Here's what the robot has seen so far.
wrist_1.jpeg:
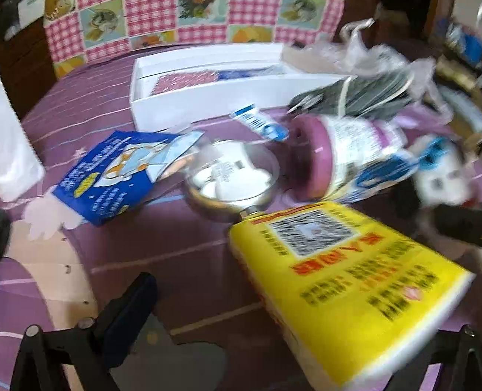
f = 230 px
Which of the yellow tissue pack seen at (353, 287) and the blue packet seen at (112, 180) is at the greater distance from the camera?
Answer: blue packet
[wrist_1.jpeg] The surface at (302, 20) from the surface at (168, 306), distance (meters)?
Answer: 0.665
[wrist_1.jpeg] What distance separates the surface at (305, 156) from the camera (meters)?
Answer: 0.132
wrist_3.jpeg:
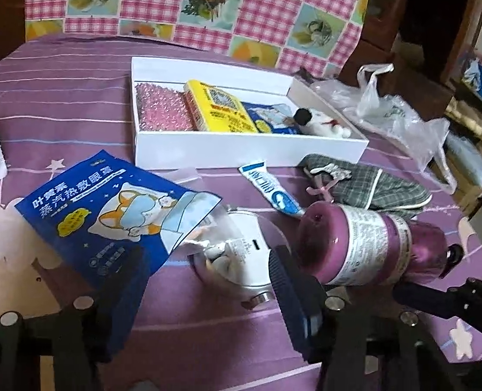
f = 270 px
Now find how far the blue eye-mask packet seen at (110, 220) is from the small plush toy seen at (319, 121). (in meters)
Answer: 0.261
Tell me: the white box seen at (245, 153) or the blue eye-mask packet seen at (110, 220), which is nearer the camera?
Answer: blue eye-mask packet
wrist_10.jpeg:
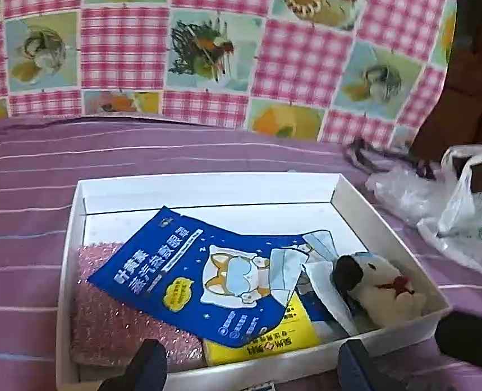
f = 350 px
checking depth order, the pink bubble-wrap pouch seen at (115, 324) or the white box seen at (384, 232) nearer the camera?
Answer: pink bubble-wrap pouch
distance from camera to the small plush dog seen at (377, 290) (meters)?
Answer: 0.227
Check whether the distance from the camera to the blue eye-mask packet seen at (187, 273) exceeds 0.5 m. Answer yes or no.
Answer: No
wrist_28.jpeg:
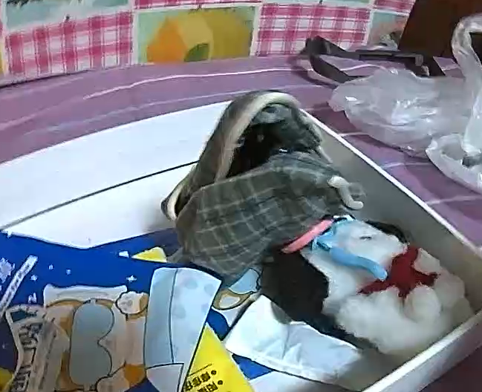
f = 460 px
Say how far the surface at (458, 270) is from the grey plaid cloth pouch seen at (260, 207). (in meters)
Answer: 0.104
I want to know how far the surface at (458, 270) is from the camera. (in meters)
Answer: 0.184
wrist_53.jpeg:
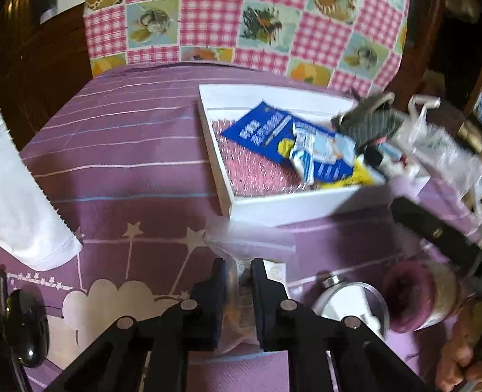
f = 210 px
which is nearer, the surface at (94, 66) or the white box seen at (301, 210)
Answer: white box seen at (301, 210)
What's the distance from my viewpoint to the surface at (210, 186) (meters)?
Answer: 0.187
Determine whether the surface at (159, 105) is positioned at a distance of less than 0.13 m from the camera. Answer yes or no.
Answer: No
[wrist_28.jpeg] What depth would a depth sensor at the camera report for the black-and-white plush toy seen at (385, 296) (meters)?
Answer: 0.158
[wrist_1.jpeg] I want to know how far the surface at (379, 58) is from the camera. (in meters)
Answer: 0.282
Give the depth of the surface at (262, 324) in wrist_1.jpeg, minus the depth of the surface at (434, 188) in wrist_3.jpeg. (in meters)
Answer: -0.279
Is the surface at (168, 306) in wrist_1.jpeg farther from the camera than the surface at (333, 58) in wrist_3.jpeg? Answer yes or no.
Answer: No
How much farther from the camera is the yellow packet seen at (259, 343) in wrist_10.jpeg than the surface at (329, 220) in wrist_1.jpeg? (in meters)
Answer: 0.083
